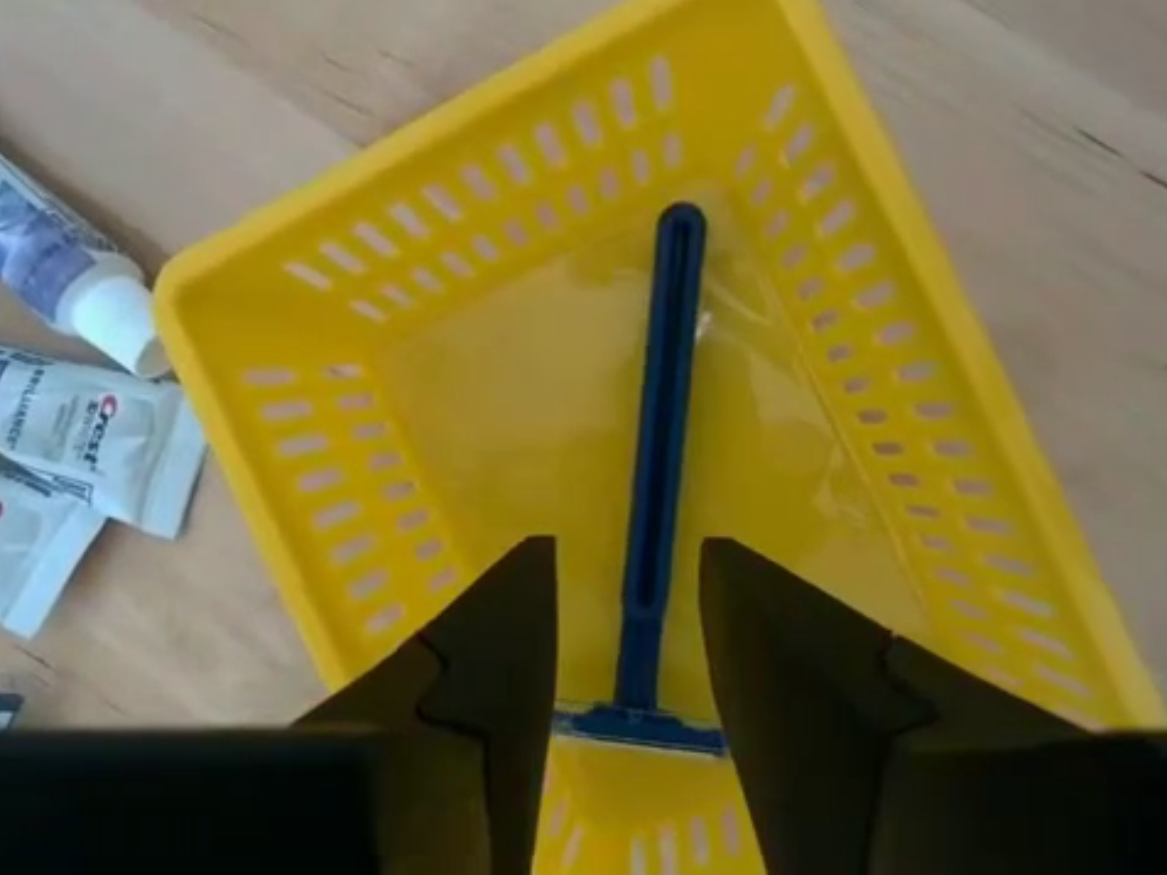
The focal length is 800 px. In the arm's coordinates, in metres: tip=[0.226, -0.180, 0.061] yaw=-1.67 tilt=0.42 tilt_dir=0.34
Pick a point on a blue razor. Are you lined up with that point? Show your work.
Blue razor: pixel (658, 437)
Going straight down, the gripper lands at: (663, 537)
Gap right in the picture ≈ -0.001 m
Gap up in the picture ≈ 0.021 m
Picture right, in the arm's axes = (cos(yaw), sin(yaw)) = (cos(-1.67), sin(-1.67)) = (-0.099, -0.995)
Picture up, in the arm's axes = (-sin(yaw), cos(yaw)) = (0.995, -0.099)
Move = gap right × picture right + gap up × picture up = -0.001 × (-0.099, -0.995) + 0.021 × (0.995, -0.099) = (0.021, -0.001) m
New position = tip + move = (0.226, -0.180) + (0.021, -0.001) = (0.247, -0.181) m
Length of the move = √(0.021² + (-0.001)²) = 0.021 m
Lined up (within 0.02 m)? 0.021 ≥ 0.02, so no
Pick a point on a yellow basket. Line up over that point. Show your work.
Yellow basket: pixel (261, 263)
Going straight down, the gripper lands at: (663, 537)
Gap right in the picture ≈ -0.063 m
Gap up in the picture ≈ 0.050 m
Picture right, in the arm's axes = (cos(yaw), sin(yaw)) = (cos(-1.67), sin(-1.67)) = (-0.099, -0.995)
Picture up, in the arm's axes = (-sin(yaw), cos(yaw)) = (0.995, -0.099)
Move = gap right × picture right + gap up × picture up = -0.063 × (-0.099, -0.995) + 0.050 × (0.995, -0.099) = (0.056, 0.058) m
New position = tip + move = (0.226, -0.180) + (0.056, 0.058) = (0.282, -0.122) m
Length of the move = √(0.056² + 0.058²) = 0.081 m
Lined up already (within 0.02 m)? 0.081 ≥ 0.02, so no
